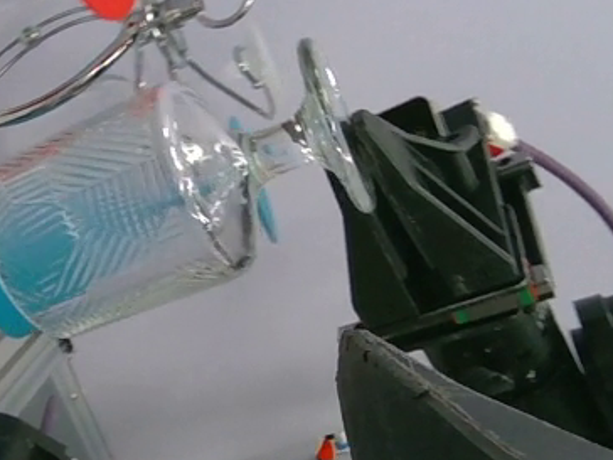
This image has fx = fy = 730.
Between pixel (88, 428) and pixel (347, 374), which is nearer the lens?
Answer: pixel (347, 374)
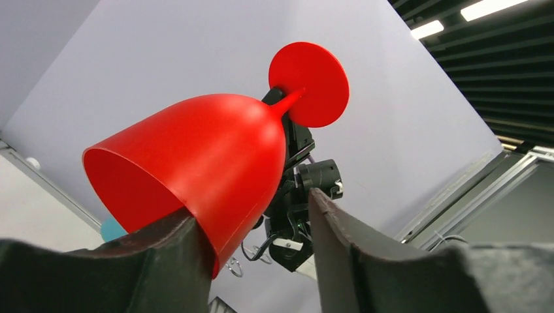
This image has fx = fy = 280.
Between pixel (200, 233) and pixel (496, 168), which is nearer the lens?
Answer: pixel (200, 233)
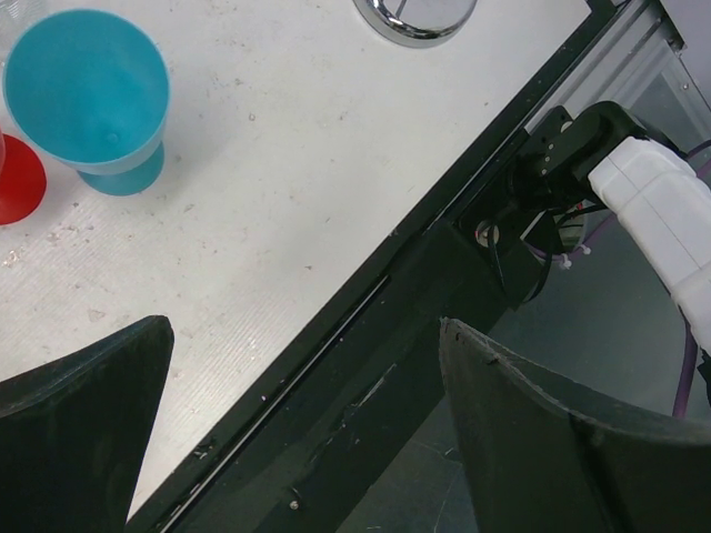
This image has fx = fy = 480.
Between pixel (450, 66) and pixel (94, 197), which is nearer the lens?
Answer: pixel (94, 197)
